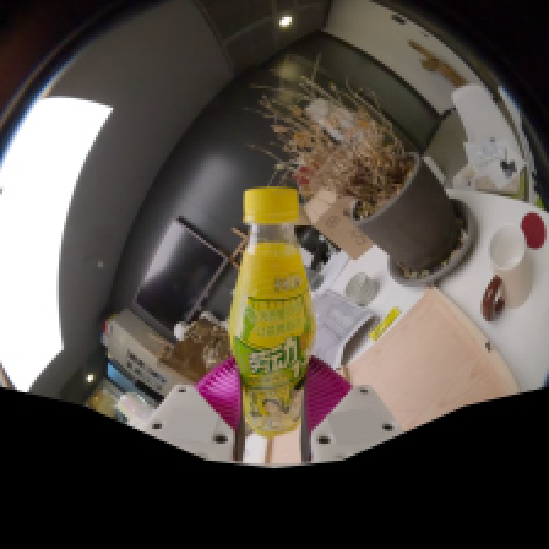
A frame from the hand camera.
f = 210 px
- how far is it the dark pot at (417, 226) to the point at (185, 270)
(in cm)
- The segment joining the dark pot at (417, 226) and the point at (185, 270) has a length of 268.8 centimetres.
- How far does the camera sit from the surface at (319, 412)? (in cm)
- The distance between the lens and the surface at (319, 412) is 8.3 centimetres.
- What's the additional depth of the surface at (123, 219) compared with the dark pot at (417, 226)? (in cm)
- Depth-wise, the surface at (123, 219) exceeds the dark pot at (417, 226) by 194.1 centimetres.
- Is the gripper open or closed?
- Closed around a bottle
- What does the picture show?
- A gripper with magenta ridged fingers holds a yellow-capped drink bottle, with a potted dried plant and a cluttered white table behind it.
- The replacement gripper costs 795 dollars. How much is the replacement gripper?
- 795 dollars
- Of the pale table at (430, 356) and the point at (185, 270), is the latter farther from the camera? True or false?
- true
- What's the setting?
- An indoor room with a white table
